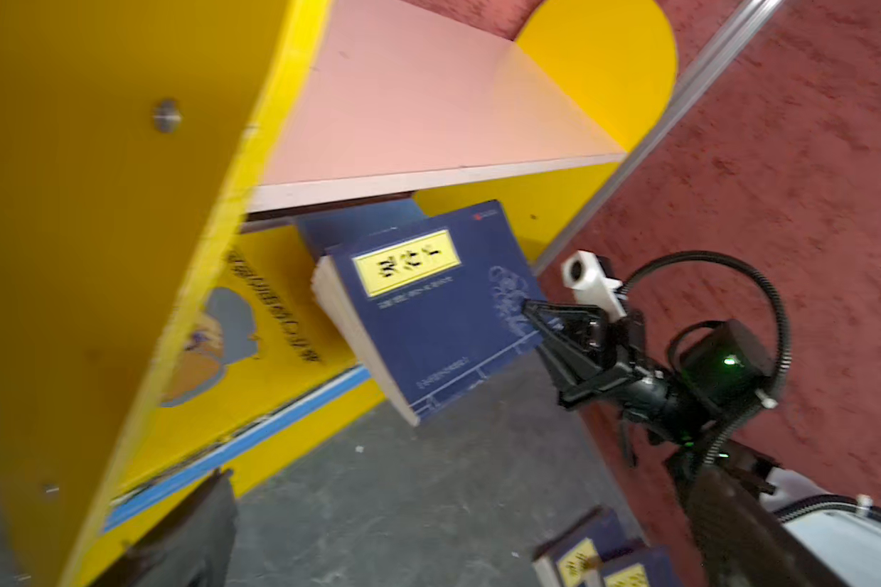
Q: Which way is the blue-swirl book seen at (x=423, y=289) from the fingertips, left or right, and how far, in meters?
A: left 0.027 m
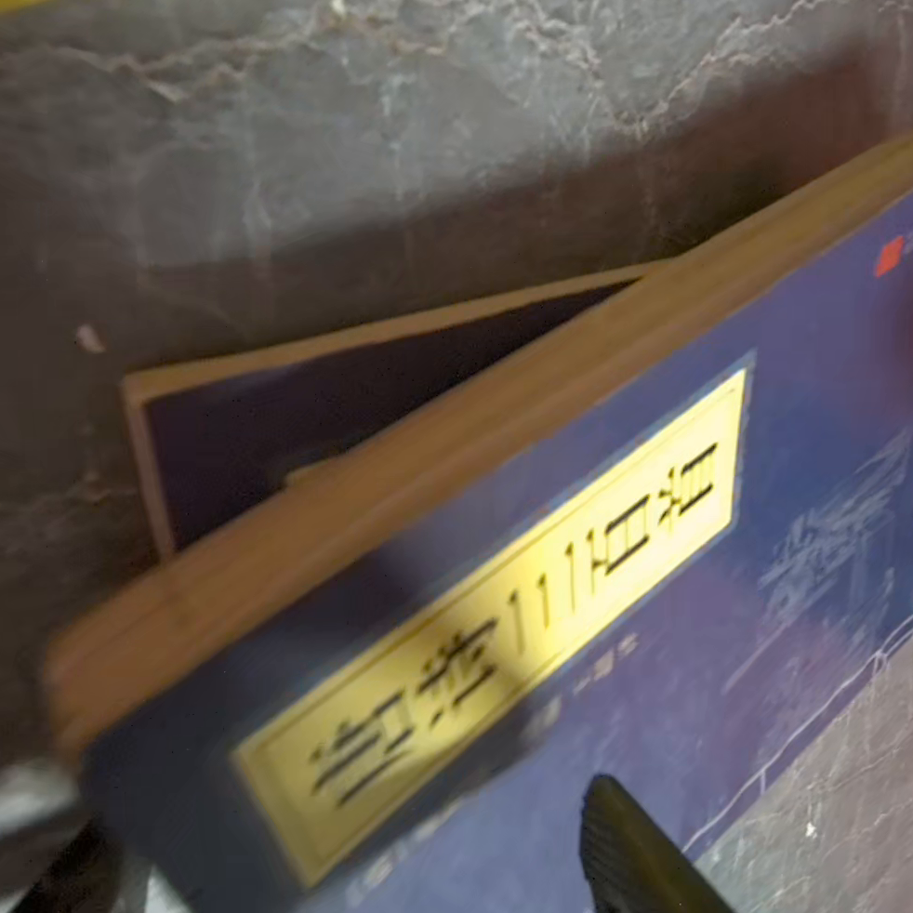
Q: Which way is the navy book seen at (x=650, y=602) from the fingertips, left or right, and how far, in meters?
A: right 0.048 m
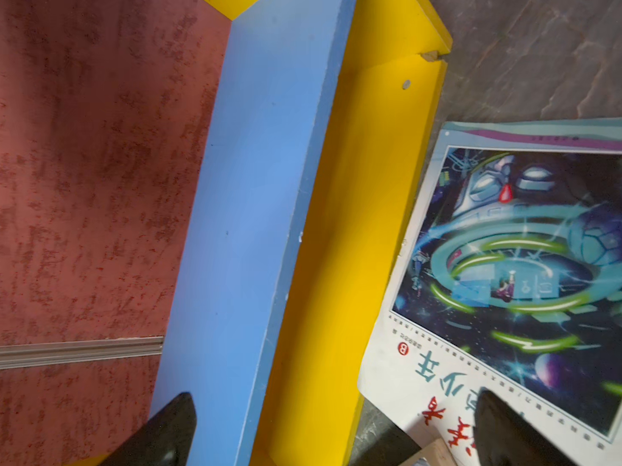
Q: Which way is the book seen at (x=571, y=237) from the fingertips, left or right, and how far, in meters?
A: right 0.165 m
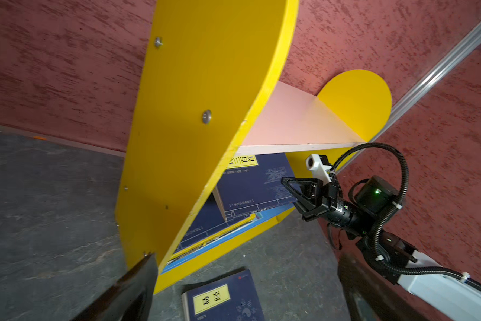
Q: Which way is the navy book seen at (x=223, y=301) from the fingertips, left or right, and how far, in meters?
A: left 0.055 m
